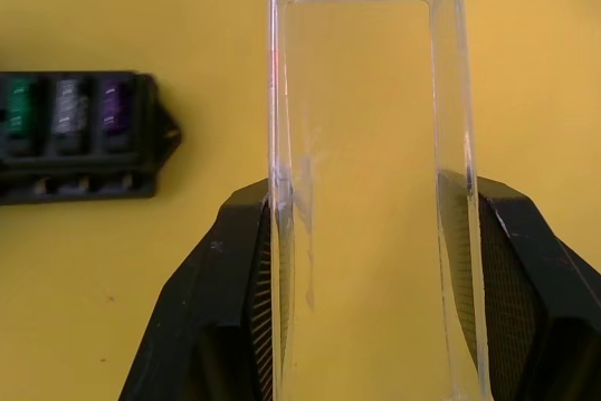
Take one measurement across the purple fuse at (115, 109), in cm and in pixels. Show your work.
True size: about 2.0 cm
Endpoints: (115, 80), (115, 134)
Size in pixels = 134 - 80 = 54 px
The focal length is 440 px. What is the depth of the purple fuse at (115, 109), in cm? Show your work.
Distance = focal length * true size / size in pixels = 440 * 2.0 / 54 = 16.3 cm
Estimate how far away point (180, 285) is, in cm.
6.3
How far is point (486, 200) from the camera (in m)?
0.076
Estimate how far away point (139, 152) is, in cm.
15.3
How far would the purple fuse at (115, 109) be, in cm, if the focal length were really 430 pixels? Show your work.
Distance = focal length * true size / size in pixels = 430 * 2.0 / 54 = 15.9 cm
